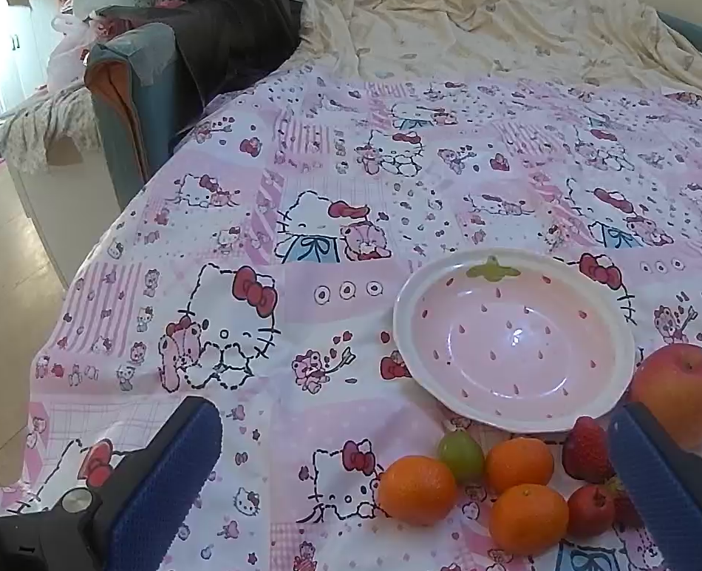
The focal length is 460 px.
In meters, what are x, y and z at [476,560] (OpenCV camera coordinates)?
(0.063, 0.151, 0.209)

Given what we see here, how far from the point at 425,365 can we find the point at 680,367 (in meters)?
0.186

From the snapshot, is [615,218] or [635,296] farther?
[615,218]

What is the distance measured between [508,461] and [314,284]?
0.222m

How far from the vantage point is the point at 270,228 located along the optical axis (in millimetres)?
443

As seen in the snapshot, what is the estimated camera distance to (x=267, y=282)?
0.384 metres

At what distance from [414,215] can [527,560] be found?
354 mm

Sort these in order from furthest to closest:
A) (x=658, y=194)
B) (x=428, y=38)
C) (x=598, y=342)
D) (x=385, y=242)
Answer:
(x=428, y=38), (x=658, y=194), (x=385, y=242), (x=598, y=342)

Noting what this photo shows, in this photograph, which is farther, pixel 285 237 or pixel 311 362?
pixel 285 237

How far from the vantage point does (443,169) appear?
0.551 meters

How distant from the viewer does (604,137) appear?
0.615 m

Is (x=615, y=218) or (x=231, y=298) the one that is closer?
(x=231, y=298)

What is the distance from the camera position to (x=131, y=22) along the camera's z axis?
0.620m

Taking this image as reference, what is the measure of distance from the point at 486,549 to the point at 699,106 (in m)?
1.061

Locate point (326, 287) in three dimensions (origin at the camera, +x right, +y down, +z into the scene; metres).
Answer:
(-0.022, 0.002, 0.396)

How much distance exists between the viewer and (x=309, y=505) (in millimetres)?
246

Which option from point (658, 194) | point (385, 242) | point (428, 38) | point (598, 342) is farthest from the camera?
point (428, 38)

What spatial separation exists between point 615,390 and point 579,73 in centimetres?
101.9

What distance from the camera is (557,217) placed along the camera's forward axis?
44.8cm

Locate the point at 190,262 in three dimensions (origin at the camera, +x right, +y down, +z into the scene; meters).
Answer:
(-0.144, -0.019, 0.389)

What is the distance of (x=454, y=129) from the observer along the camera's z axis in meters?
0.634

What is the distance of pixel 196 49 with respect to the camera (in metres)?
0.673

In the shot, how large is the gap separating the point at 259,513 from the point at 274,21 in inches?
46.32
